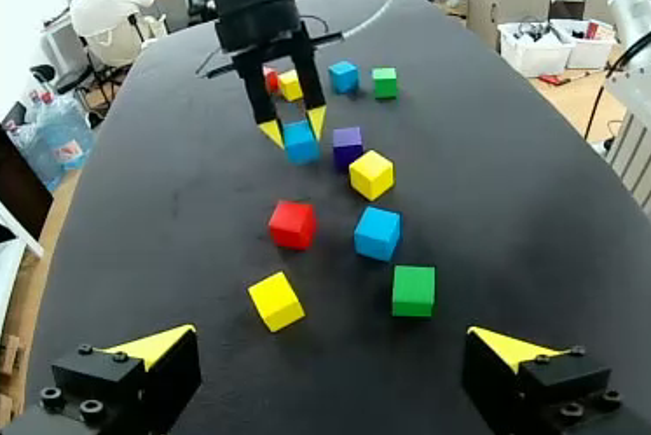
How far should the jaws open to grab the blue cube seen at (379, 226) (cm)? 3.6 cm
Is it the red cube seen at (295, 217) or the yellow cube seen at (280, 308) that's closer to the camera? The yellow cube
